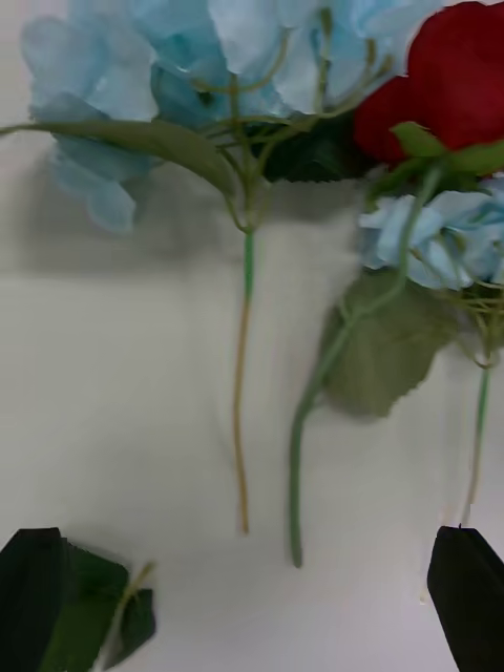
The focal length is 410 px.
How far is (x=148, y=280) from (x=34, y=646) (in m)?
0.152

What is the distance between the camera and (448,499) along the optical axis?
0.949ft

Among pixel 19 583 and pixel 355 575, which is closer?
pixel 19 583

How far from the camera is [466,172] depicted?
204mm

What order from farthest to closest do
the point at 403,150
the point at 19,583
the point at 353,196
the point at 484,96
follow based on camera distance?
the point at 353,196
the point at 403,150
the point at 484,96
the point at 19,583

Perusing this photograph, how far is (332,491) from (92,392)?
15.7 centimetres

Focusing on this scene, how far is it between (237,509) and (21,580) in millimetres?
172

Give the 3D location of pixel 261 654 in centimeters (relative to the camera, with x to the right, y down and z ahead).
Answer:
(0.8, 20.4, 26.1)

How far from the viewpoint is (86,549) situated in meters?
0.217

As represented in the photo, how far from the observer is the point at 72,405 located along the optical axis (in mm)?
203

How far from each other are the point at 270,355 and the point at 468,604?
0.156m

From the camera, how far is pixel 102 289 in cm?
19.9

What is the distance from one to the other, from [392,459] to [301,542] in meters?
0.078

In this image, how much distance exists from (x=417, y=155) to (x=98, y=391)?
196 mm

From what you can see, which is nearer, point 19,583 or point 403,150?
point 19,583

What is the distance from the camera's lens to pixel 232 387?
0.746 feet

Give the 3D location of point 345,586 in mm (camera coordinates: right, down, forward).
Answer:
(64, 168, 273)

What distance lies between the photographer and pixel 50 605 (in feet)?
0.300

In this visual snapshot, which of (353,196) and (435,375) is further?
(435,375)

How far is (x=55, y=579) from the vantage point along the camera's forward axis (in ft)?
0.307

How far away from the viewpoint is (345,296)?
227 millimetres

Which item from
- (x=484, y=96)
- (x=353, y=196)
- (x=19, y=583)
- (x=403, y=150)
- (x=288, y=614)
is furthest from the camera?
(x=288, y=614)

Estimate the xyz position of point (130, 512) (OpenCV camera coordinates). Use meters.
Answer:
(-0.064, 0.095, 0.221)
